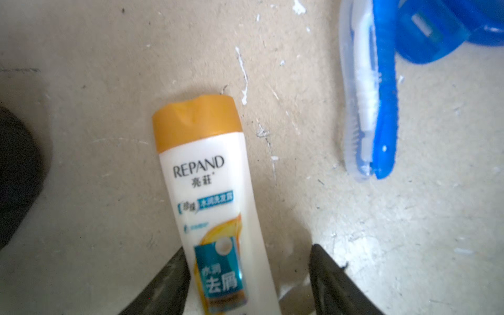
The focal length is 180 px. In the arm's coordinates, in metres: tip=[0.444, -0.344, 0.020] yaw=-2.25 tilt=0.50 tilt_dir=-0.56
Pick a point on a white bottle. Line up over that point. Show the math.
White bottle: pixel (198, 132)
Spot straight below the gripper: (250, 255)
Offset right in the picture ≈ -0.020 m
Offset up in the picture ≈ 0.058 m
Picture right, in the arm's axes = (cos(yaw), sin(yaw)) = (cos(-2.25), sin(-2.25)) = (-0.628, -0.778)
Picture up, in the arm's axes = (-sin(yaw), cos(yaw)) = (0.778, -0.628)
Move = offset right × picture right + offset up × picture up = -0.020 × (-0.628, -0.778) + 0.058 × (0.778, -0.628) = (0.058, -0.021) m
Goal = tip + move = (0.444, -0.344) + (0.058, -0.021) = (0.502, -0.365) m
Length of the move = √(0.058² + (-0.021)²) = 0.062 m
Lined up already (within 0.02 m)? 0.062 ≥ 0.02, so no
